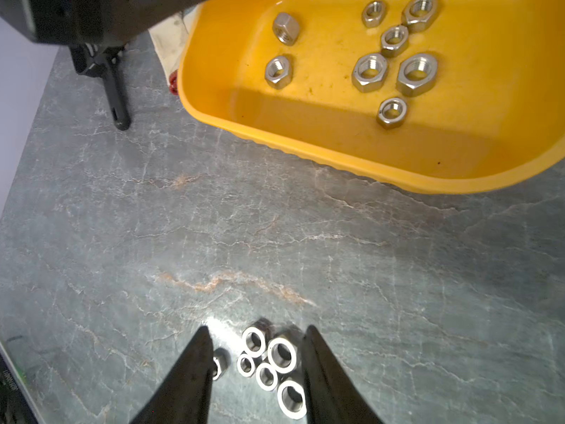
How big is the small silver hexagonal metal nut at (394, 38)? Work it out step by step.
Actual size ≈ 2.2 cm
Endpoints: (394, 26), (394, 56)
Size in the image = 56 − 26 = 30 px
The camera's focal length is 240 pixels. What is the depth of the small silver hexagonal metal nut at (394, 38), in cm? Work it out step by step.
Depth = focal length × actual size ÷ size in the image = 240 × 2.2 ÷ 30 = 17.6 cm
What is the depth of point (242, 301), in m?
0.215
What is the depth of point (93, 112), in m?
0.364
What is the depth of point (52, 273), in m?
0.350
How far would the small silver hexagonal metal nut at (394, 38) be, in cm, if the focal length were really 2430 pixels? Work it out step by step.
Depth = focal length × actual size ÷ size in the image = 2430 × 2.2 ÷ 30 = 178.2 cm
